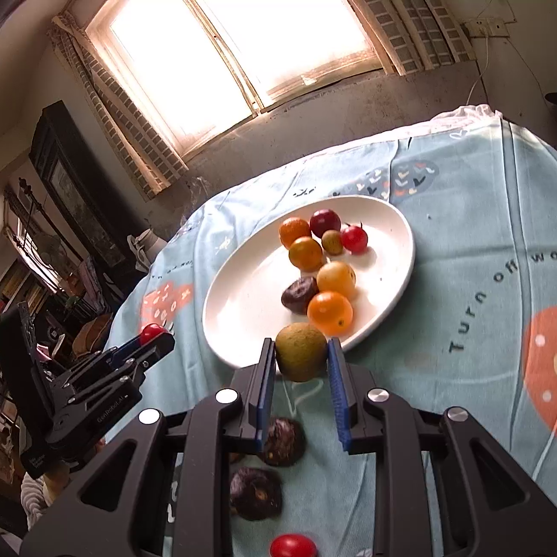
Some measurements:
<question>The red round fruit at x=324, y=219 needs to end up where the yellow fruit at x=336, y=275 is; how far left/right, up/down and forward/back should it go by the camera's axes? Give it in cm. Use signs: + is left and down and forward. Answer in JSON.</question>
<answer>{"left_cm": -0.4, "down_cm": 7.1, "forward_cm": -8.3}</answer>
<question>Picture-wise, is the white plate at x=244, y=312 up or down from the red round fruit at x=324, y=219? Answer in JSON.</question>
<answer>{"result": "down"}</answer>
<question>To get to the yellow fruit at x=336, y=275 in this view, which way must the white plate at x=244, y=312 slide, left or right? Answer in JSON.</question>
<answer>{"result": "right"}</answer>
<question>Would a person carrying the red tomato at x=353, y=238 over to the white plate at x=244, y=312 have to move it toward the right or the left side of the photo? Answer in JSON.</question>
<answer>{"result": "left"}</answer>
